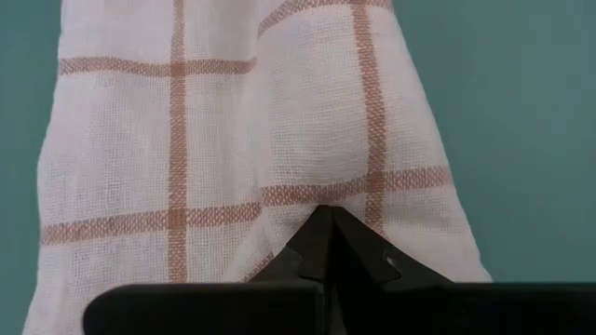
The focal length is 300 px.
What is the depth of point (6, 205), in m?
0.12
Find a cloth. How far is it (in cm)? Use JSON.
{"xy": [307, 159], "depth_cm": 10.6}
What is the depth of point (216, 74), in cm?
12.3
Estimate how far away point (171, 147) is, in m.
0.12
